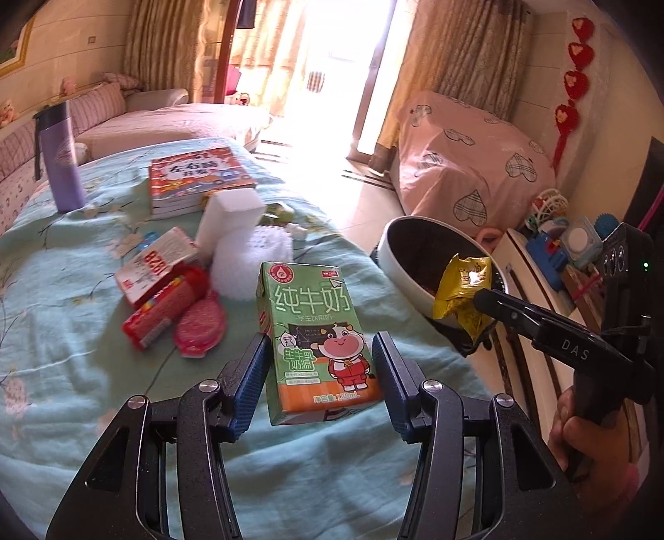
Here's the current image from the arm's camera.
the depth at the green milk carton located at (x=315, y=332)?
Approximately 0.117 m
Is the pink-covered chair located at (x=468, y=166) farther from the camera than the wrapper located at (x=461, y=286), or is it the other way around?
The pink-covered chair
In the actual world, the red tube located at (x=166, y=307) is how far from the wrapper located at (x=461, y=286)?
Approximately 0.242 m
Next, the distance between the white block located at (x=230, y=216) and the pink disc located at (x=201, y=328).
Approximately 0.097 m
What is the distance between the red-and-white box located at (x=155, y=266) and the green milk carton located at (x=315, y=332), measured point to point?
Approximately 0.179 m
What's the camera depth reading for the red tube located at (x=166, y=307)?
Approximately 0.182 m
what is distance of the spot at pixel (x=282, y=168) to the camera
Approximately 1.757 m
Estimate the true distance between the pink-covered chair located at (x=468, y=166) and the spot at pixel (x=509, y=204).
Approximately 0.297 m
